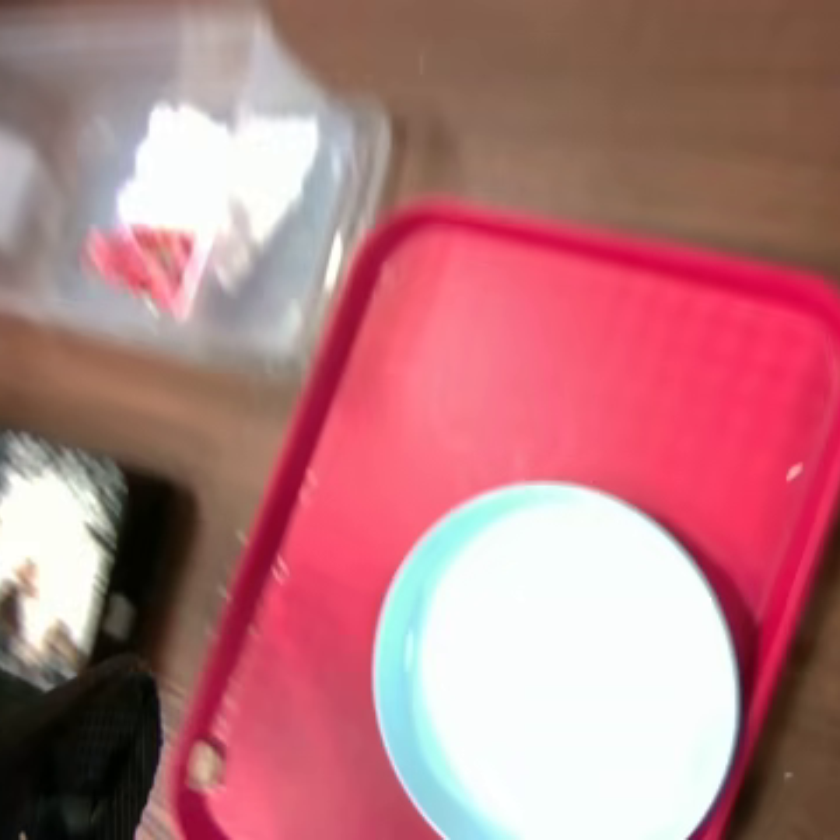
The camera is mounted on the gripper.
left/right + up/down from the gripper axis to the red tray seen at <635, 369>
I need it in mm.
In the gripper's frame, pointing the fingers straight at the red tray seen at <635, 369> calls for a shift of 58 mm right and 68 mm down.

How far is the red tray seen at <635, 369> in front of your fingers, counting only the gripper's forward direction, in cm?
The red tray seen at <635, 369> is 29.2 cm ahead.

